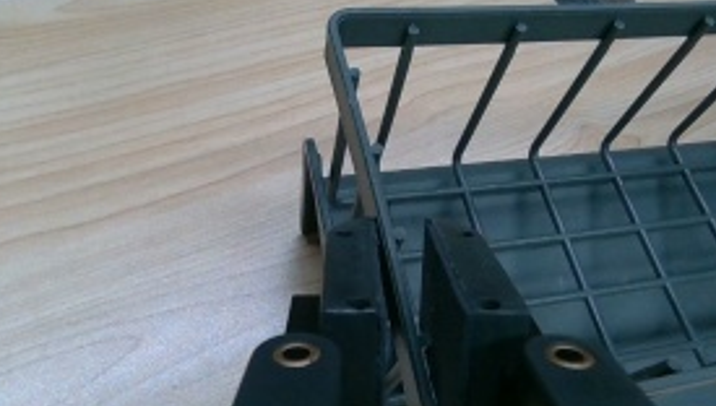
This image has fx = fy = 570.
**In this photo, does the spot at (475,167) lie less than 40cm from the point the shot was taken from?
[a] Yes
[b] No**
[a]

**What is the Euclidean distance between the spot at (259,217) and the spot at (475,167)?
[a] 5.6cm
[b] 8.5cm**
[b]

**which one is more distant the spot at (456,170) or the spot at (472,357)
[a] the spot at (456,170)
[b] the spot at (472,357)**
[a]

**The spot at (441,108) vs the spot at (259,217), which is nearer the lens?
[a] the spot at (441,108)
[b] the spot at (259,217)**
[b]

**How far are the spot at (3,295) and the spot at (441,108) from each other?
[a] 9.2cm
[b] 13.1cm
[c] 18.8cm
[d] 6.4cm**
[c]

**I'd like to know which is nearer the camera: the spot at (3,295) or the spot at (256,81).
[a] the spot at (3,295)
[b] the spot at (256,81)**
[a]

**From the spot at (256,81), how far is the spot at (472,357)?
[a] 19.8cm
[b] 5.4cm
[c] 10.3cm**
[a]

